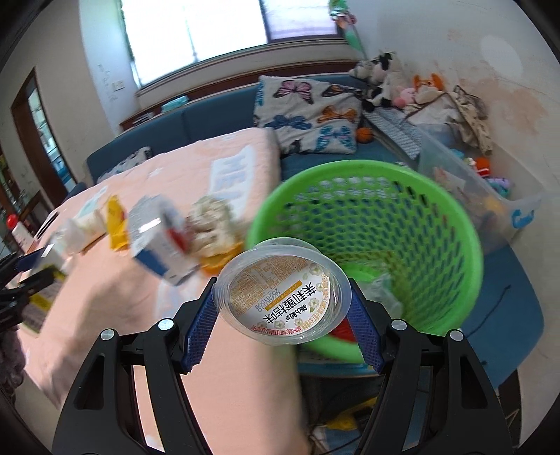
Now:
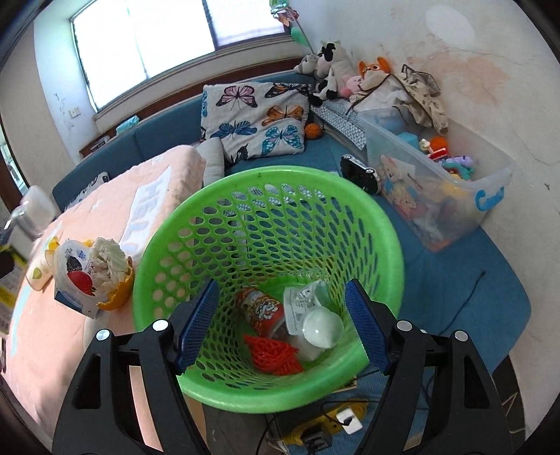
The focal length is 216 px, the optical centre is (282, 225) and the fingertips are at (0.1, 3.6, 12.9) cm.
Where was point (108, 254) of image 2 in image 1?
[222, 213]
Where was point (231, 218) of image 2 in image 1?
[326, 201]
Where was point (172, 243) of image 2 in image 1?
[279, 214]
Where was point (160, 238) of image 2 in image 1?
[272, 206]
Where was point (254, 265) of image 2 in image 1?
[329, 250]
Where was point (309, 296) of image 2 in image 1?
[380, 285]
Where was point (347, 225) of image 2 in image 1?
[429, 220]
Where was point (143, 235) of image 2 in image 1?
[239, 203]
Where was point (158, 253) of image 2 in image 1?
[269, 220]
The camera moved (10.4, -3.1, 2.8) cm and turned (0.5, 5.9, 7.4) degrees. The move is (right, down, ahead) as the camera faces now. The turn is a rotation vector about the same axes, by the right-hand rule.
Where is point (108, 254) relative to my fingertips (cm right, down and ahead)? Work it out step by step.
Match in image 1: (222, 213)
Lens distortion: too large to triangulate
Estimated depth ~ 17.5 cm
Right of the camera ~ -18.8 cm
Down from the camera ~ 3.1 cm
From the fingertips = (right, down, depth) - fingertips = (-18.8, 3.1, 17.5) - (0.1, 3.6, 12.9) = (-18.9, -0.5, 4.6) cm
Would the fingertips close on that exact spot? no
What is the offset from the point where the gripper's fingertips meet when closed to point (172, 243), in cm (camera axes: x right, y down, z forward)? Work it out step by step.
Match in image 1: (279, 214)
Lens distortion: too large to triangulate
Estimated depth ~ 24.4 cm
Right of the camera ~ -13.7 cm
Down from the camera ~ 2.2 cm
From the fingertips = (right, down, depth) - fingertips = (-13.7, 2.2, 24.4) - (0.1, 3.6, 12.9) = (-13.8, -1.4, 11.5) cm
Would the fingertips close on that exact spot? no
